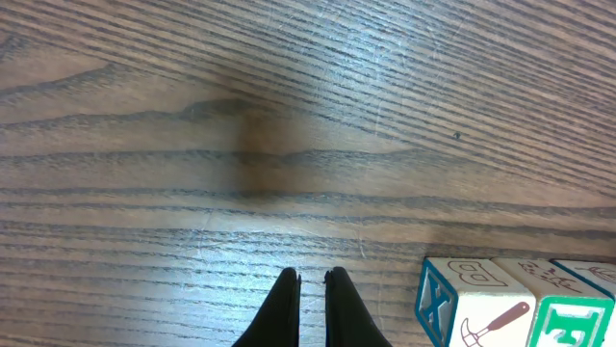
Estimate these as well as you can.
<question>In the approach direction, what's the distance between the fingertips and the hammer block seen at (474, 304)?</question>
<answer>0.9 centimeters</answer>
<question>In the approach direction, what's the distance between the fingertips and the animal block seen at (574, 307)?</question>
<answer>1.0 centimeters</answer>
<question>Compared with the jaws, is the animal block seen at (574, 307) on the left or the right?</question>
<answer>Right</answer>
<question>In this wrist-cam shot, is the hammer block seen at (474, 304) on the left or the right side of the fingers?</question>
<answer>Right</answer>
